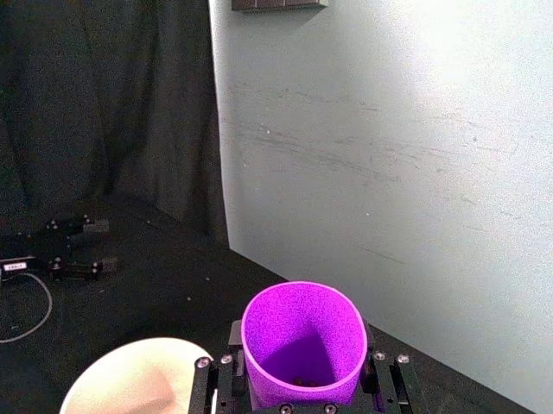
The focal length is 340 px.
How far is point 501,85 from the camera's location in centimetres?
56.2

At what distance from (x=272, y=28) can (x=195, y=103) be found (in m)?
0.282

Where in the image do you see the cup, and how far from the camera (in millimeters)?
[302,337], 164 millimeters

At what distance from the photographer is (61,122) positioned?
2.639 ft

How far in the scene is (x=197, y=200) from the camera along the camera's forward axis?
1.023 metres

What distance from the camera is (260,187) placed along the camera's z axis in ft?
3.291

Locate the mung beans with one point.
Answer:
[298,381]

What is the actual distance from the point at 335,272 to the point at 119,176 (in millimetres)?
650

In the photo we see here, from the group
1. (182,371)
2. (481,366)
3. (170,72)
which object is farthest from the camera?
(170,72)

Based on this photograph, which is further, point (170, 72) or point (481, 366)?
point (170, 72)

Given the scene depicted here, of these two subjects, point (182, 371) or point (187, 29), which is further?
point (187, 29)

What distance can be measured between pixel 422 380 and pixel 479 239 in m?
0.346

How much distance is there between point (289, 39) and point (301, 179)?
343 mm

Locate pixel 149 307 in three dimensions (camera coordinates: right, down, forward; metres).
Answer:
(-0.191, 0.152, 0.513)

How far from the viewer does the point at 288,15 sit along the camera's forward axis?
0.795m

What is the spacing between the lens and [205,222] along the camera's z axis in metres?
1.028

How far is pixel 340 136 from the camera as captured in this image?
0.786 metres

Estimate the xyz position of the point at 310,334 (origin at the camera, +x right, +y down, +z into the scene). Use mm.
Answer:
(17, 61, 163)

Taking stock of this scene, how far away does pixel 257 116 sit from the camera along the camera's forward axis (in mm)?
936
